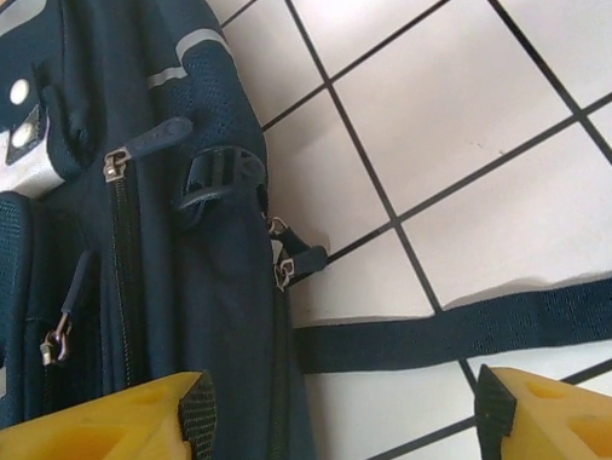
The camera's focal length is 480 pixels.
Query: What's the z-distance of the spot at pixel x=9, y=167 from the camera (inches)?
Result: About 9.7 inches.
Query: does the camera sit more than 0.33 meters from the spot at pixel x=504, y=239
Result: Nope.
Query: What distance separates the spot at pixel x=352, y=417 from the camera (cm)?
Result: About 23.7 centimeters.
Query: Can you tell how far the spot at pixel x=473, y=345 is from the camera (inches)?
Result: About 8.3 inches.
